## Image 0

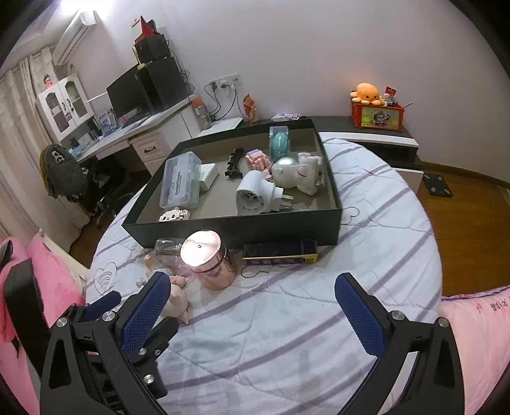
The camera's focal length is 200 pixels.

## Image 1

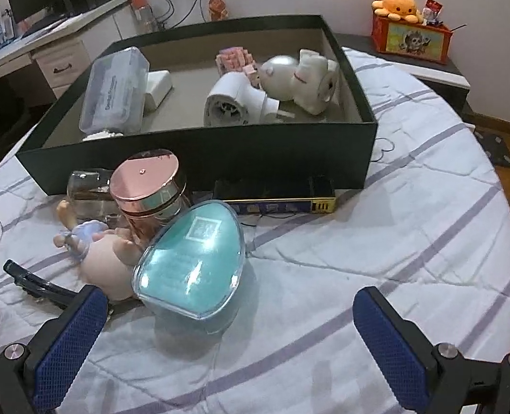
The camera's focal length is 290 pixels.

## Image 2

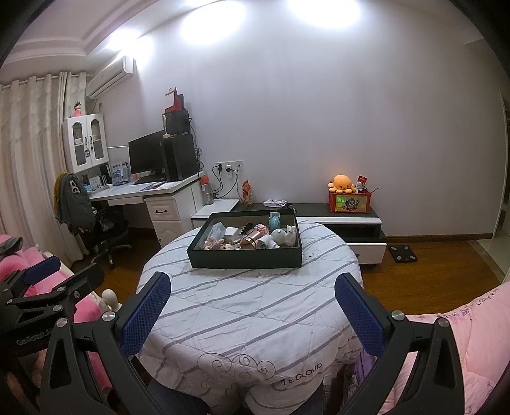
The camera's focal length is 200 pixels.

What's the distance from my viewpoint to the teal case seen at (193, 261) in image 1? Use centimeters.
14.4 centimetres
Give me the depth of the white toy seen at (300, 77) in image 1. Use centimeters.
22.0 centimetres
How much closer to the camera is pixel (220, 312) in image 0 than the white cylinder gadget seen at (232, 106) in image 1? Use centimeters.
3.2 centimetres
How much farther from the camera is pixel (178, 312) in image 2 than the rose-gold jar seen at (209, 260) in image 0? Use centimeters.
17.0 centimetres
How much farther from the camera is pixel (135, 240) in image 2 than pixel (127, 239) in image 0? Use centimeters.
185.8 centimetres
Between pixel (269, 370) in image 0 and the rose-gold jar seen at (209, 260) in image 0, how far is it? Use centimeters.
11.3 centimetres
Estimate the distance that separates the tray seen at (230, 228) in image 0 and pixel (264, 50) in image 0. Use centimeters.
130.9 centimetres
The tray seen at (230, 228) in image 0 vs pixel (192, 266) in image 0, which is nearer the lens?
Pixel (192, 266) in image 0
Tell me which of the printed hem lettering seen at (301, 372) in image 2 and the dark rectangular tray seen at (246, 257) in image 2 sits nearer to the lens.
The printed hem lettering
